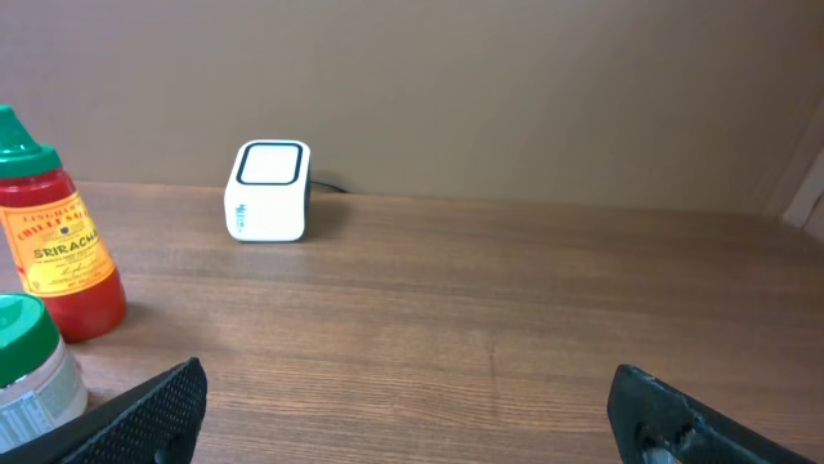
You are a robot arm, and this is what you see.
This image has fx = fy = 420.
Locate the bottle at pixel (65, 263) in 3D relative to the camera. Output x, y, z in cm, where the axes are x right, y up, z backward.
=> (-25.6, -2.5, -30.9)
Using the camera axes x right, y up, z backward, what are the x, y, z coordinates of the jar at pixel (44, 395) in cm?
=> (-21.5, -9.7, -24.5)
What translation, in cm, carries the fingertip point onto the white scanner? Express it along the camera axes: x right, y up, z backward.
=> (-16.1, 8.3, -38.3)
